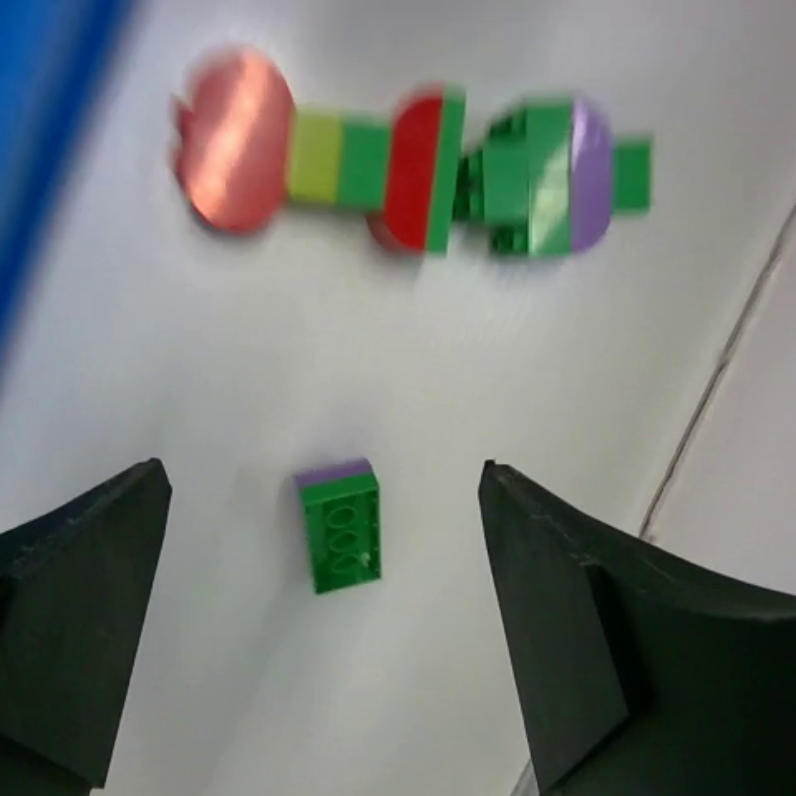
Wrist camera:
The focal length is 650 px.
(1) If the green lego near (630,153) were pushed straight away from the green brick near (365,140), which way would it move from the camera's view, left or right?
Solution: right
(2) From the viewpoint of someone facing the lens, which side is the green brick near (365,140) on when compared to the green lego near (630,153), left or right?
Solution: right
